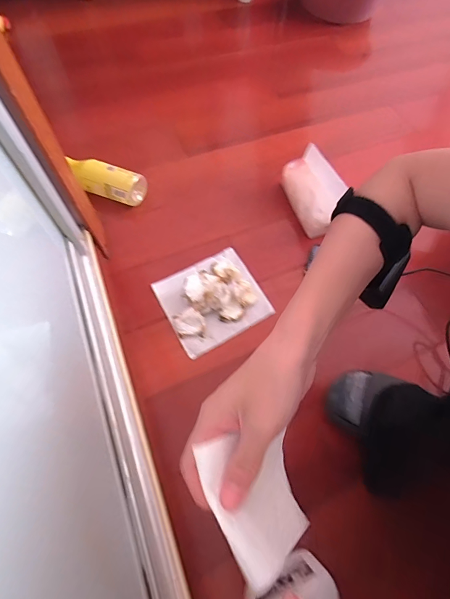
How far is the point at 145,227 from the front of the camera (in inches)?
28.51

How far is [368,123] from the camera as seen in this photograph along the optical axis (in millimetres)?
834

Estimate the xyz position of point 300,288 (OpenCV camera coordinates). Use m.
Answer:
(0.060, -0.010, 0.269)

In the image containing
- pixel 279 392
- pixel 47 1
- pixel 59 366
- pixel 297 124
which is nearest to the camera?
pixel 279 392

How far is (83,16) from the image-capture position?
122.1 cm

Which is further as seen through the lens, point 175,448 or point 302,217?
point 302,217

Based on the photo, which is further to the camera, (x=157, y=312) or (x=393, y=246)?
(x=157, y=312)

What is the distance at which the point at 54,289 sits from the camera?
2.182 ft

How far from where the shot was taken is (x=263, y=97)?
2.994 ft

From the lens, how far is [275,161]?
78.9 centimetres

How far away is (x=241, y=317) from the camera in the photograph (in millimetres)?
640

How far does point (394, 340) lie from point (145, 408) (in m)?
0.531

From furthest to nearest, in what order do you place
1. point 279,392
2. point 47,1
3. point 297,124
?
1. point 47,1
2. point 297,124
3. point 279,392

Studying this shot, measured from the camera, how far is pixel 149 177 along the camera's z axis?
0.778 metres

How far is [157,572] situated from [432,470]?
0.373 metres

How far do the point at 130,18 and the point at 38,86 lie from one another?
16.03 inches

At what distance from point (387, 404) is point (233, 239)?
0.399 metres

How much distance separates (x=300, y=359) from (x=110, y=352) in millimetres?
339

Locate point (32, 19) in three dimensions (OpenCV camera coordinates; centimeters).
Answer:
(-64.4, -94.8, 113.4)

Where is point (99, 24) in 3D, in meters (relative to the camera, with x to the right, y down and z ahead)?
(-0.458, -1.009, 1.215)

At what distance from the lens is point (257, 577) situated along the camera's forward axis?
226 mm

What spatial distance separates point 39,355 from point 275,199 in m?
0.541

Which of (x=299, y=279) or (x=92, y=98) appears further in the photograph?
(x=92, y=98)
